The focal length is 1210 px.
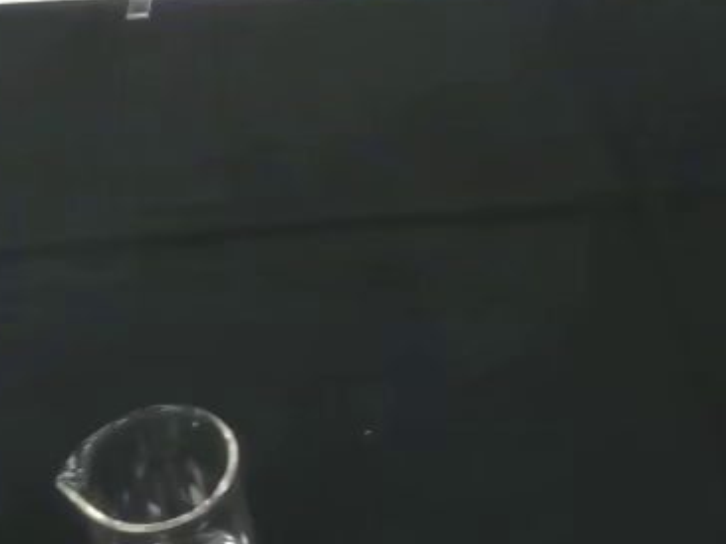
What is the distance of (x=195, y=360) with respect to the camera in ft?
2.308

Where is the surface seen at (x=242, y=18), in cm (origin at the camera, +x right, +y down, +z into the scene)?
(-9.8, -20.9, 101.7)

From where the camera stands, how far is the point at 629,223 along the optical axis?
30.48 inches

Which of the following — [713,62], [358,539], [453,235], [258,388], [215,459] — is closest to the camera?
[215,459]

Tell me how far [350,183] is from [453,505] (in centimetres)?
28.8

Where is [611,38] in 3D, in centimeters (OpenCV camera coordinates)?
(19.8, -18.6, 95.6)

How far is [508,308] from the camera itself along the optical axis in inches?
28.27

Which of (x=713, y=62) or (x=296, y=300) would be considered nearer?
(x=296, y=300)

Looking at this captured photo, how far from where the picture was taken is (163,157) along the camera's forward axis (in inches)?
34.13

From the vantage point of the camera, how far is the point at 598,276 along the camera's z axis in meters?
0.735

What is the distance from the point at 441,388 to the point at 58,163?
351 mm

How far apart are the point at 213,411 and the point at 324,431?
6.4 centimetres

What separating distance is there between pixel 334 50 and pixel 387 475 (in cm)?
44.4

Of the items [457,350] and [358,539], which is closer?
[358,539]

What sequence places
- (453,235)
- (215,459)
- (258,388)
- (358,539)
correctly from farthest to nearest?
1. (453,235)
2. (258,388)
3. (358,539)
4. (215,459)

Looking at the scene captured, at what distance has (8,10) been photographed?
3.444 ft

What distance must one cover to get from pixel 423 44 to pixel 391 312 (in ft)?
1.055

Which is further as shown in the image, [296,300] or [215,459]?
[296,300]

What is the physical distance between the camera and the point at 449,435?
0.643 meters

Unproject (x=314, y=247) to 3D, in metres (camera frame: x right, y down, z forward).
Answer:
(-0.031, -0.016, 0.776)

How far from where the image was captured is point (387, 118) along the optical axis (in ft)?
2.910

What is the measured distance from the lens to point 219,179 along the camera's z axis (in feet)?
2.760
